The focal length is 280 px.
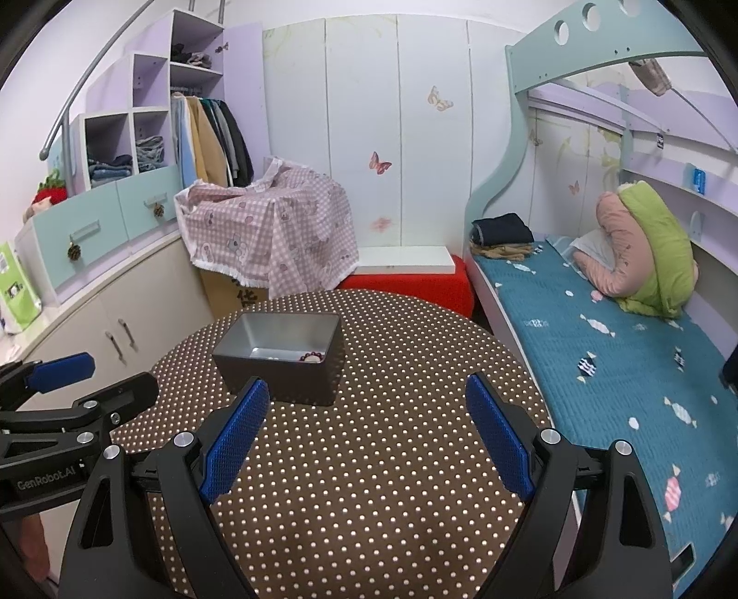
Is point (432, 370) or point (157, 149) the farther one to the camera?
point (157, 149)

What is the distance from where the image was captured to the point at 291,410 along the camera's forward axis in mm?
317

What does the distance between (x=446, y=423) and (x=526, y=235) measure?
4.493 feet

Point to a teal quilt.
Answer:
(622, 359)

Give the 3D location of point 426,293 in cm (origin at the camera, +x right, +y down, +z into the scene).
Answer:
(32.4, -7.3, 145.1)

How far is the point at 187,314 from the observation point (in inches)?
41.18

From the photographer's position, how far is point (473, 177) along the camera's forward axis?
1447 millimetres

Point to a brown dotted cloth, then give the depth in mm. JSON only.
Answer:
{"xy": [369, 460], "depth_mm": 255}

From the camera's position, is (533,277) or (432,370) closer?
(432,370)

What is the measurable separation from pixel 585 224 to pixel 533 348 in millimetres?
1302

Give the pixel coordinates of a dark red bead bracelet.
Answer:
[312,356]

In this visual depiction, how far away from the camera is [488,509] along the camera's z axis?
191 millimetres

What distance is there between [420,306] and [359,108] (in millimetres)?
1386

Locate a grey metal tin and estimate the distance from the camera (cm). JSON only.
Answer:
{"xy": [282, 376], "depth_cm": 30.1}

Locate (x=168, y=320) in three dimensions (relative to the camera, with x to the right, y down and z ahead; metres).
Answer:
(-0.760, 0.051, 0.927)

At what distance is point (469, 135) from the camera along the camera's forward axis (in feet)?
4.334

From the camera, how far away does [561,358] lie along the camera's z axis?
0.724 metres

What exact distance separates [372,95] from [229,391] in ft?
5.262

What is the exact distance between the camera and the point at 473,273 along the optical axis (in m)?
1.466

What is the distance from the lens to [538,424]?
258mm

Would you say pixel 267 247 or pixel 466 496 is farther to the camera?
pixel 267 247
